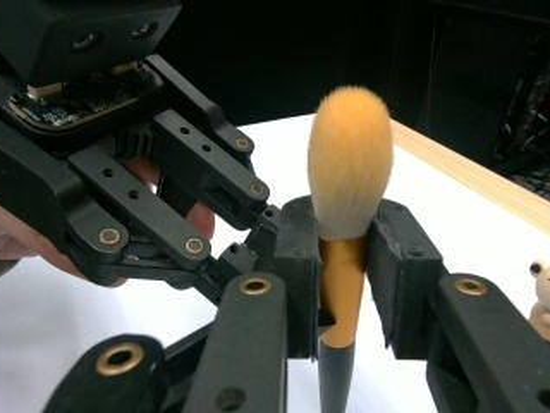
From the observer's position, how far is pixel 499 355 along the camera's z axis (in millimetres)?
50

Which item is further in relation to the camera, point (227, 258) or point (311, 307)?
point (227, 258)

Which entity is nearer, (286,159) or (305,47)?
(286,159)

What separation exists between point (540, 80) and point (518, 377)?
6.471ft

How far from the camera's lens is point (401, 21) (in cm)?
131.8

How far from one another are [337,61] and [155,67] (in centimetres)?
145.8

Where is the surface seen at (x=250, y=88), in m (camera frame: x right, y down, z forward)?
(-0.084, -0.414, 1.325)

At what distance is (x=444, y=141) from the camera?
1.540m

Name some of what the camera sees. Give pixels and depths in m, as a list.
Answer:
- upright makeup brush (344,214): 0.082 m

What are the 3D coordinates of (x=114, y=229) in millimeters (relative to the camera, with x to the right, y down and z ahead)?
(-43, 6, 105)

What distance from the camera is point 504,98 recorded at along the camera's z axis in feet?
4.552

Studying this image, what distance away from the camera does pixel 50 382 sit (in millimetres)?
250

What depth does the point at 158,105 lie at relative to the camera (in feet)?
0.475

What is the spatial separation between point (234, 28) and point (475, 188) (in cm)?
98.3

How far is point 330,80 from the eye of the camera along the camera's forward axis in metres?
1.501

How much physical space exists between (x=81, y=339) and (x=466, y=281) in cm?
28.0

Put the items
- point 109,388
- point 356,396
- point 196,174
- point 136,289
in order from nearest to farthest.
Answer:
point 109,388 → point 196,174 → point 356,396 → point 136,289

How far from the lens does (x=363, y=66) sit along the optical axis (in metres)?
1.558
